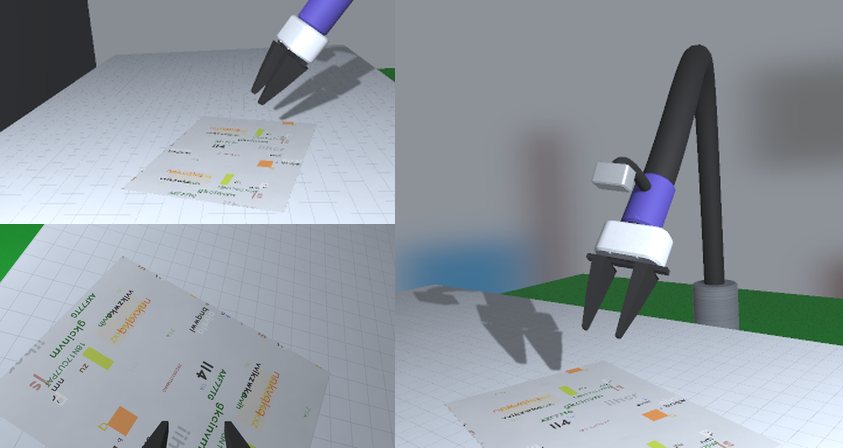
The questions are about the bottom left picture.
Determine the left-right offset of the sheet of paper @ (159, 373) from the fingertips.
left by 4.0 centimetres
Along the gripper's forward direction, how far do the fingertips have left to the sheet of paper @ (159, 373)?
8.9 centimetres
